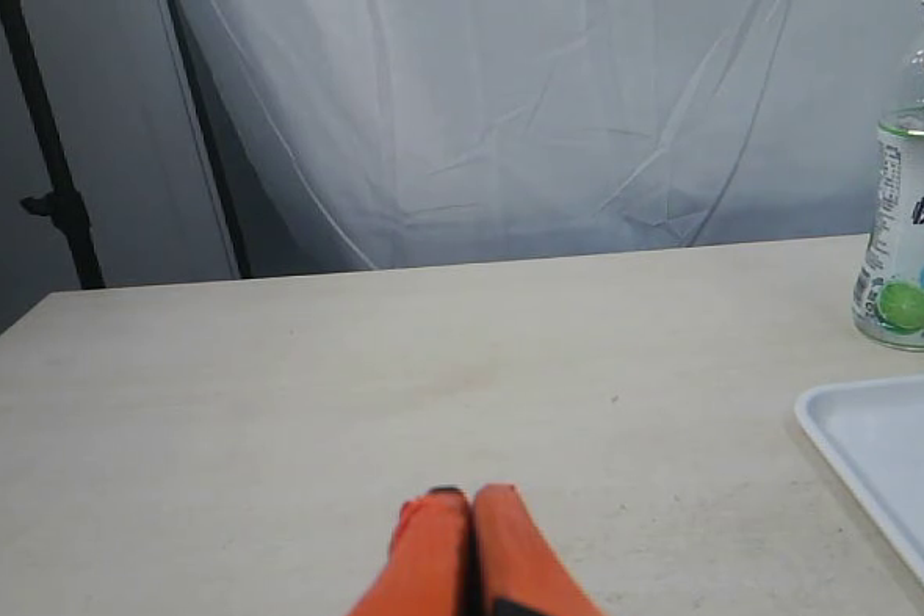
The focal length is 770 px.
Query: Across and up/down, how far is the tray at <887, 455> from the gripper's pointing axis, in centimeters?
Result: It's 23.6 cm right and 14.0 cm down in the gripper's frame.
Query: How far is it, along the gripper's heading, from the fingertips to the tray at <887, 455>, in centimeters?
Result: Roughly 28.4 cm.
